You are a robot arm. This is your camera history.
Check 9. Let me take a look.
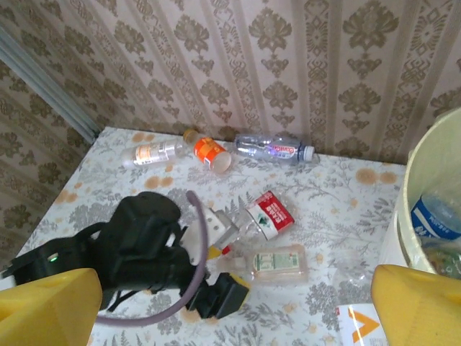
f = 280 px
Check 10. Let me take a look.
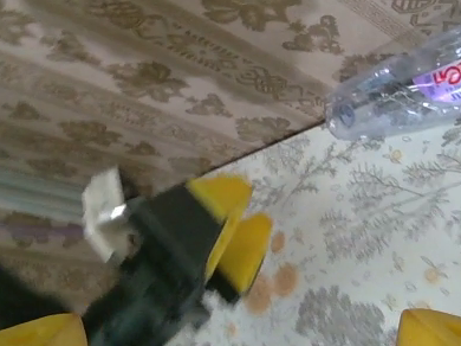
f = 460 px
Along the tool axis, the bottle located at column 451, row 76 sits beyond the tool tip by 20.7 cm.
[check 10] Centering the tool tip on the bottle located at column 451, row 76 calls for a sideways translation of 13.4 cm to the right.
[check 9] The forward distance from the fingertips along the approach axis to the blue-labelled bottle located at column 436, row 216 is 22.6 cm.
